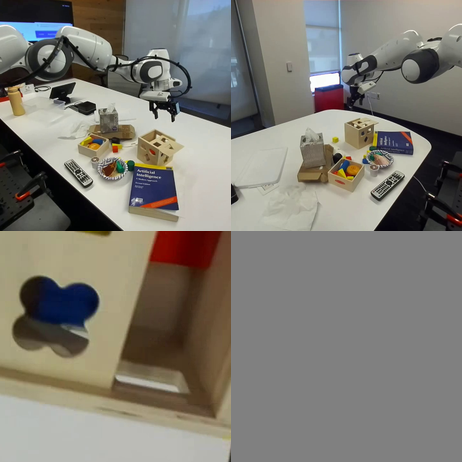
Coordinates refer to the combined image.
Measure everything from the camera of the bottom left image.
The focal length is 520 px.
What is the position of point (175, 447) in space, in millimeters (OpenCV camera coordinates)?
(46, 80, 435)

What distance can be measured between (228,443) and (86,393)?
0.201 m

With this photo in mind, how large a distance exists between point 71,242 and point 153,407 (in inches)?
3.66

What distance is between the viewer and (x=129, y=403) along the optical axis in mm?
274

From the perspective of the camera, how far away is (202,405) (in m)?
0.293

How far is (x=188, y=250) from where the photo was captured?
365 millimetres

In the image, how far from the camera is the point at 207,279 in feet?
1.193

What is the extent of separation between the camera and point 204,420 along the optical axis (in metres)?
0.283

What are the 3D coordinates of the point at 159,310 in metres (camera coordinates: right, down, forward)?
(0.029, -0.025, 0.387)

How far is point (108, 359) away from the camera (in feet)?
0.882

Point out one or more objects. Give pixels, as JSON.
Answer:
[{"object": "lid", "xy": [14, 247]}]

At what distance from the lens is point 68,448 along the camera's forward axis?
430 millimetres

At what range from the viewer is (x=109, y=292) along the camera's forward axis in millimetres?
256
